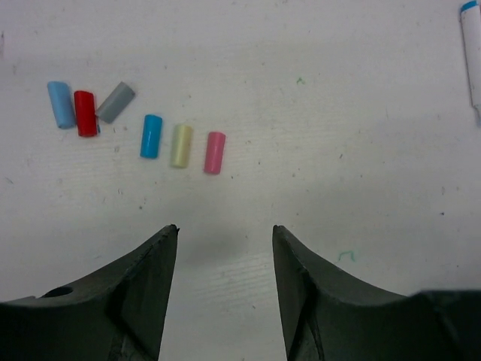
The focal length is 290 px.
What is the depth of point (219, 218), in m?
0.222
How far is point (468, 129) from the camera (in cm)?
26.2
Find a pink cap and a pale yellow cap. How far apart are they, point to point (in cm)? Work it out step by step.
Pink cap: pixel (216, 141), depth ≈ 21.5 cm
Pale yellow cap: pixel (183, 131), depth ≈ 21.1 cm
Difference across the image ≈ 2.4 cm
Depth difference = 21.5 − 21.1 = 0.4 cm
Distance = √(difference across the image² + depth difference²) = √(2.4² + 0.4²) = 2.4 cm
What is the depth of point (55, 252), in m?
0.202
